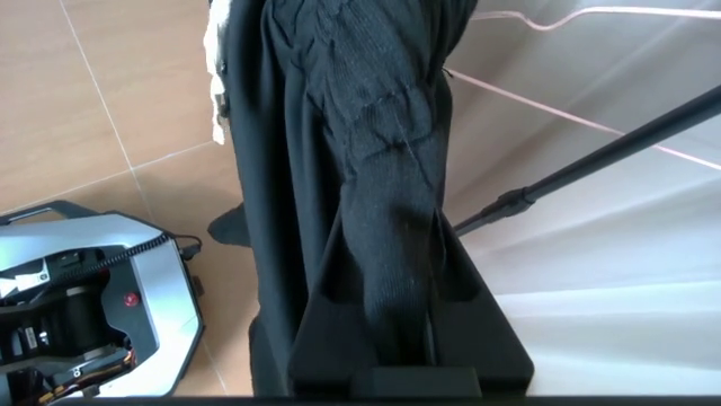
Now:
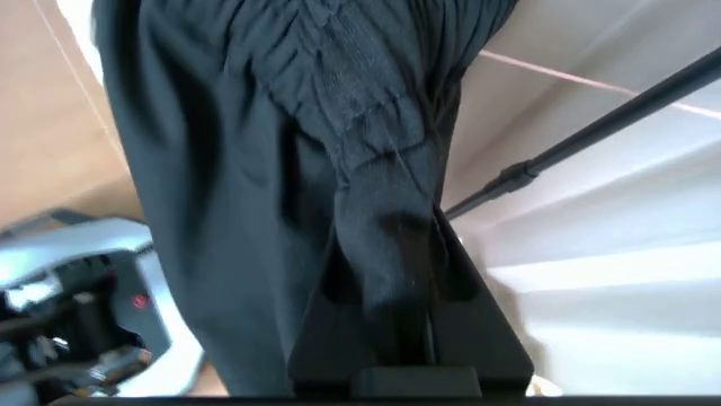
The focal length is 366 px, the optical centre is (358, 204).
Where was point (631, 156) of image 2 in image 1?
[622, 193]
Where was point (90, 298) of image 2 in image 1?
[80, 292]
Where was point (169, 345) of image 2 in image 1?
[156, 348]
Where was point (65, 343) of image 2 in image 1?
[50, 336]
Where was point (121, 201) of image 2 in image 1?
[120, 200]
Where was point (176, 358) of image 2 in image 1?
[161, 361]
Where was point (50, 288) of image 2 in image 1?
[40, 278]
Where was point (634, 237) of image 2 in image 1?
[622, 272]
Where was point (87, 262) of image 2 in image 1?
[80, 255]
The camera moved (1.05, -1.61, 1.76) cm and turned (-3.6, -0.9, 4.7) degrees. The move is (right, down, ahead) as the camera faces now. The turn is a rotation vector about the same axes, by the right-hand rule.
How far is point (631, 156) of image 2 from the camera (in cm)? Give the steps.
Same point in image 1: (622, 193)
Lens distortion: small
With the camera's turn undone = (622, 193) rotated by (3.6, 0.9, -4.7) degrees = (630, 147)
Shift in y = 147 - 156 = -9 px, too small to triangulate
Depth by eye: about 61.7 cm
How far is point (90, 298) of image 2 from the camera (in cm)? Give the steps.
Same point in image 1: (80, 292)
Lens distortion: small
With the camera's turn undone = (80, 292) rotated by (3.6, 0.9, -4.7) degrees = (100, 289)
Shift in x = 100 - 90 = 10 px
Pixels from centre = 100 - 358 = -258 px
Depth = (focal length * move right - pixels from centre * move ahead) / shift = (366 * 1.05 - (-258) * 1.76) / 10 = (384.3 - (-454.08)) / 10 = 838.38 / 10 = 83.8 cm
